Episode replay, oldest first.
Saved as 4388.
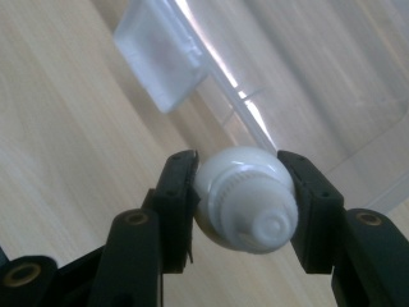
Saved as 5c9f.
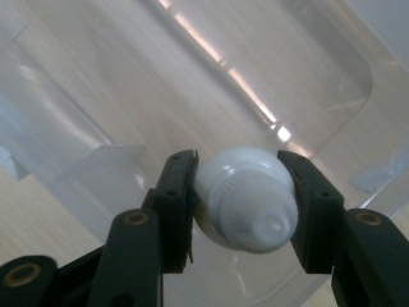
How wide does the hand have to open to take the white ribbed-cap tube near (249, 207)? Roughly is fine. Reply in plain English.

A gripper closing on the white ribbed-cap tube near (249, 207) needs an opening of about 3 centimeters.

